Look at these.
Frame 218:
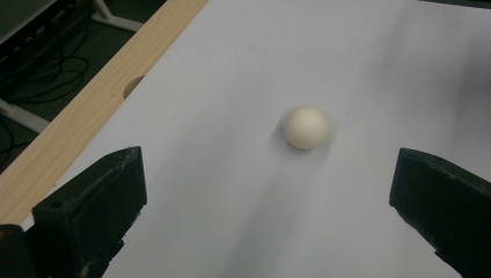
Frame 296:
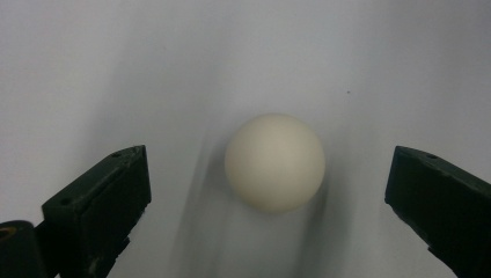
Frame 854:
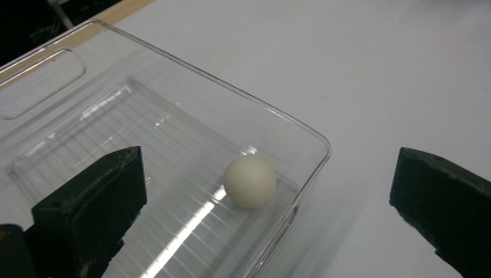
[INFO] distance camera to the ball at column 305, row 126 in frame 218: 8.6 inches
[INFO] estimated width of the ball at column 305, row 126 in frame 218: 1.6 inches
